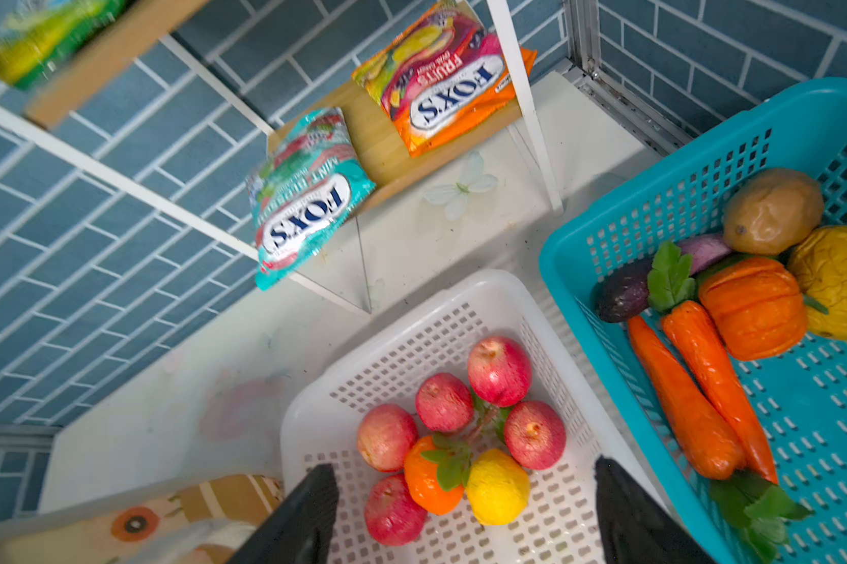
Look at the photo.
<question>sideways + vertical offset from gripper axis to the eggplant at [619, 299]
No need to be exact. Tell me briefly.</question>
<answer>You'd move 15 cm right and 7 cm down.</answer>
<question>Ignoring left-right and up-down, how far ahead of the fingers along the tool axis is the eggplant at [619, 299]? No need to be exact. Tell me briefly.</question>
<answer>21 cm or so.</answer>
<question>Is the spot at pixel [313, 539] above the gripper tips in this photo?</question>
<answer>No.</answer>
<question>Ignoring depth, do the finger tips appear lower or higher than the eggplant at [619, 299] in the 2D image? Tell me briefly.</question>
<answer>The finger tips are lower in the 2D image.</answer>
